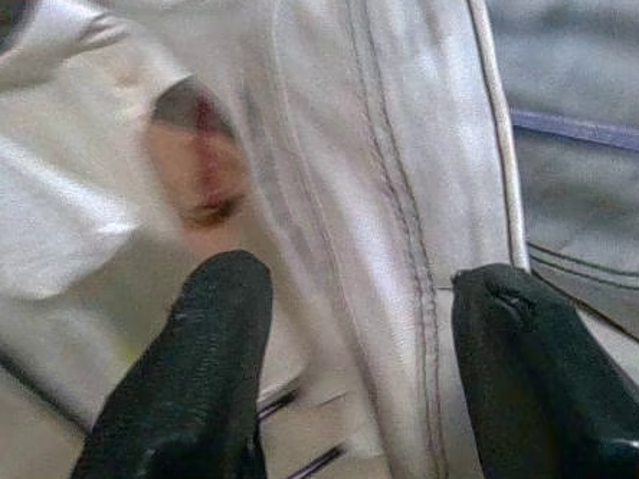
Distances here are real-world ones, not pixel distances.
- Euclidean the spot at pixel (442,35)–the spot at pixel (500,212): 3.7 cm
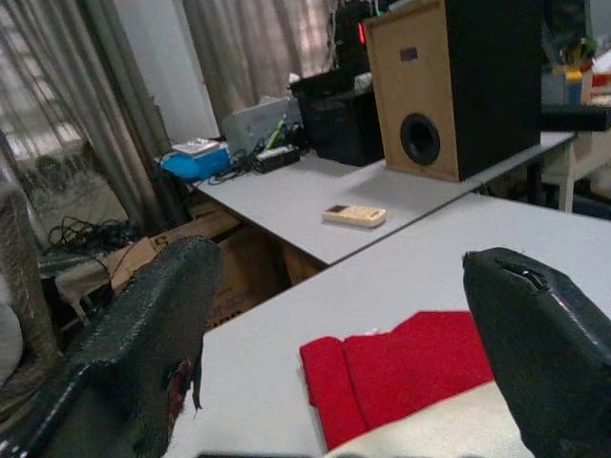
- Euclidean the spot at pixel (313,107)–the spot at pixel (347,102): 17.4 cm
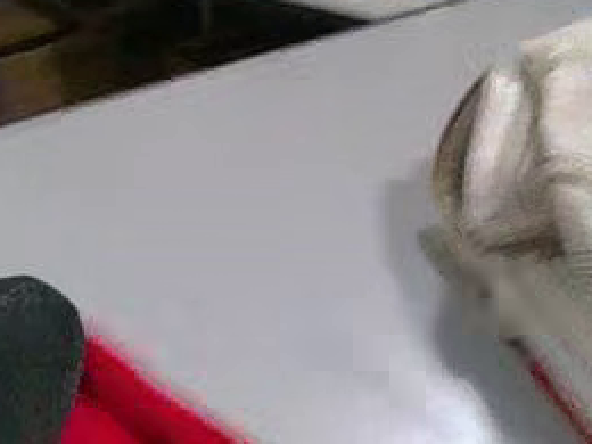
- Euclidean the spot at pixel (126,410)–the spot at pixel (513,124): 29.8 cm
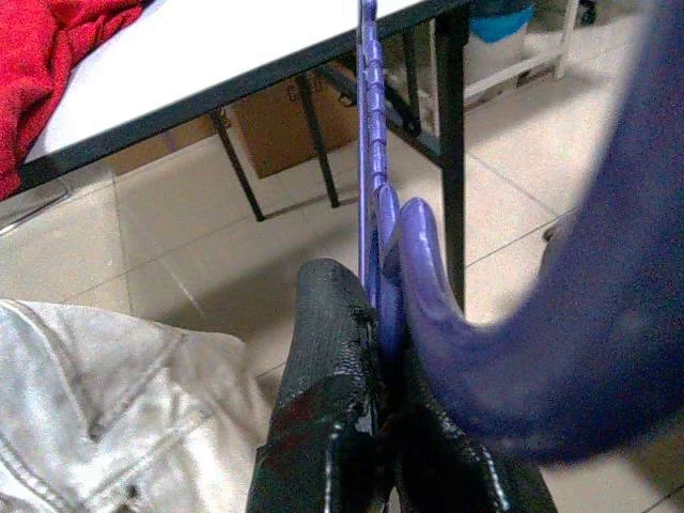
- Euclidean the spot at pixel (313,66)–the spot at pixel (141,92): 13.1 cm
